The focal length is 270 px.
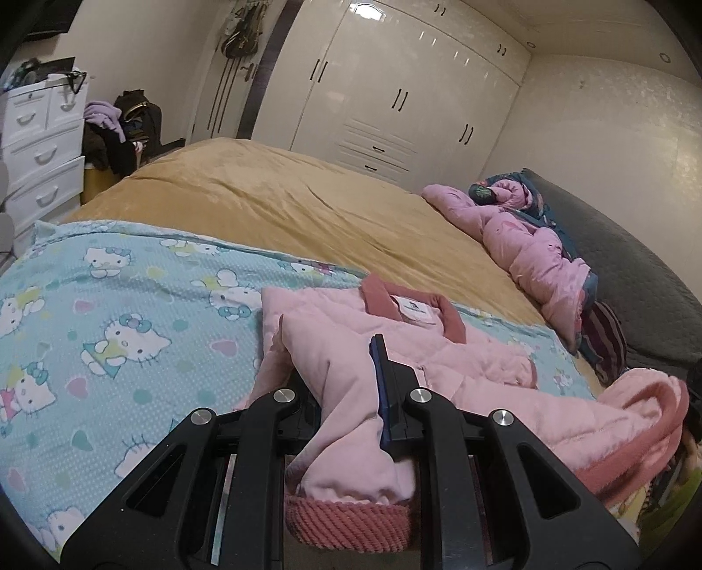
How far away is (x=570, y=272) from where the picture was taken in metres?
0.78

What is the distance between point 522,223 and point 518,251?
0.869 feet

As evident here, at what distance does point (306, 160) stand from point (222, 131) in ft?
5.46

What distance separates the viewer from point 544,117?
67.60 inches

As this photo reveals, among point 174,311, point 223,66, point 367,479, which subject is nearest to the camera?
point 367,479

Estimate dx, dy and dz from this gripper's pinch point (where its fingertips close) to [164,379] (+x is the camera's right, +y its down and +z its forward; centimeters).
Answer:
(-21.1, 7.9, 10.8)

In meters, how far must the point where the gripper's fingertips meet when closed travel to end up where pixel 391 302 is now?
0.34

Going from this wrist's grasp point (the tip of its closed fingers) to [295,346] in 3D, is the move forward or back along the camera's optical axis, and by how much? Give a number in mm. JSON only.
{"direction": "back", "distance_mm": 34}

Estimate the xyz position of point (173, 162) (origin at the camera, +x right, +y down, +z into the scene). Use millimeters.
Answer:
(-615, -410, 727)

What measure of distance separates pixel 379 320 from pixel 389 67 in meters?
2.50

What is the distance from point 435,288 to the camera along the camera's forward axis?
26.21 inches

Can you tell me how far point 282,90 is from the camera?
6.229 feet

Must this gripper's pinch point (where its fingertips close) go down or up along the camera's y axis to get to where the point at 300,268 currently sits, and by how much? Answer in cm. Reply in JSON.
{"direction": "up", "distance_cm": 5.5}

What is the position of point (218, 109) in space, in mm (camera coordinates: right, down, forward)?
(-1377, -1779, 2169)

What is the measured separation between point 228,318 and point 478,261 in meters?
1.02

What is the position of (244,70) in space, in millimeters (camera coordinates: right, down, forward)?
(-1025, -2018, 1875)

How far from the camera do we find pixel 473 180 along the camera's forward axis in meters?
2.64

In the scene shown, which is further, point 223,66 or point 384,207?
point 223,66

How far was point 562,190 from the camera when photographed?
151.5 centimetres

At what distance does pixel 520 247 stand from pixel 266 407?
1242mm

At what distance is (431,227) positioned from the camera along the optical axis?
119.7 cm

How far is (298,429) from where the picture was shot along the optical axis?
0.07m

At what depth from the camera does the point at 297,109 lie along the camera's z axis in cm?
203.2

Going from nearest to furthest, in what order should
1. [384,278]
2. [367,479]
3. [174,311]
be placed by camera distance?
[367,479] < [174,311] < [384,278]

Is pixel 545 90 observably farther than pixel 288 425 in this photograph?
Yes

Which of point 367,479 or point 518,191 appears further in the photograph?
point 518,191

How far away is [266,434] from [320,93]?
100.79 inches
